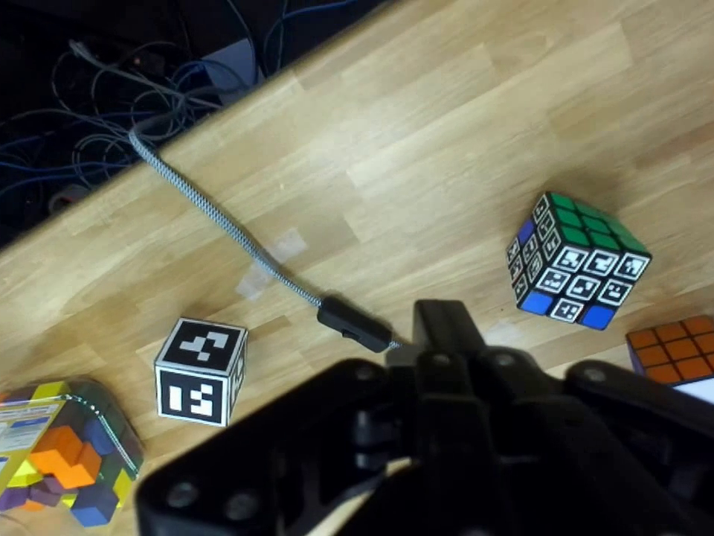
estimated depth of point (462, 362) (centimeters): 13
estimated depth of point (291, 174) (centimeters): 36
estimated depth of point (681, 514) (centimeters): 7
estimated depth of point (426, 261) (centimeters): 39
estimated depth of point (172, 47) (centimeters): 105
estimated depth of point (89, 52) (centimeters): 106
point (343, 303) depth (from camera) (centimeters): 41
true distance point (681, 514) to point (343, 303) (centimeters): 34
